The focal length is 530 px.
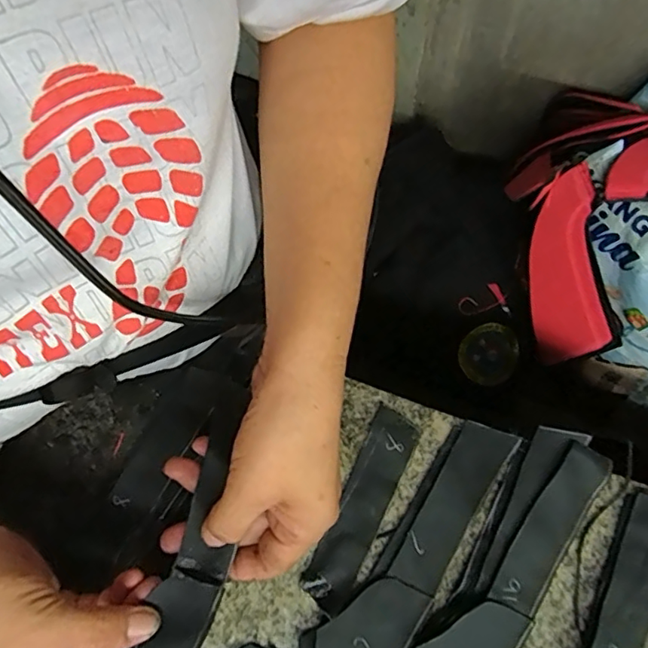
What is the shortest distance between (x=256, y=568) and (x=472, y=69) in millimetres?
640

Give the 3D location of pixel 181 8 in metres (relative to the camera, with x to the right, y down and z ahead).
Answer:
(-0.049, -0.108, 0.184)

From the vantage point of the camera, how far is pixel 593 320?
50.2 cm

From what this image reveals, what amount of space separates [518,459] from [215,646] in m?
0.20

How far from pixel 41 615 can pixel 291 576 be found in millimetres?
129

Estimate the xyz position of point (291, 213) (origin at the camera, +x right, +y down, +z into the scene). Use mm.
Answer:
(-17, -60, 288)

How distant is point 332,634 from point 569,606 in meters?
0.14

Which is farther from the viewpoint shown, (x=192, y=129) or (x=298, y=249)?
(x=298, y=249)

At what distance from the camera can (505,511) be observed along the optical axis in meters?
0.31

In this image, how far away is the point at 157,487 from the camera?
1.102ft

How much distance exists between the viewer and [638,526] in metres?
0.30

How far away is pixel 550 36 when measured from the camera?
579 mm

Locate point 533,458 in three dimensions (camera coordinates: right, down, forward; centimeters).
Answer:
(12.6, 8.1, 31.8)

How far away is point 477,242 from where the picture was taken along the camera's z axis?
575 mm

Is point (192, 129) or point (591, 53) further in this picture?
point (591, 53)

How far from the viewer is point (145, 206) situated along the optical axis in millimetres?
239

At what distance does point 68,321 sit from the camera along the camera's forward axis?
25.6cm

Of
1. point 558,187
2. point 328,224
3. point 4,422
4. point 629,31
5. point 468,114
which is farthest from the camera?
point 468,114

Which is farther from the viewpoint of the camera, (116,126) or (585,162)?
(585,162)

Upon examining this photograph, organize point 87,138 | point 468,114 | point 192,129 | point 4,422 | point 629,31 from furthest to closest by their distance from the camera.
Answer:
point 468,114, point 629,31, point 4,422, point 192,129, point 87,138

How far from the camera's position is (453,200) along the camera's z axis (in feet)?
1.93

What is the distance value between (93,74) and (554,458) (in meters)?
0.30

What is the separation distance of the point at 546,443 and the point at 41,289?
0.935 ft
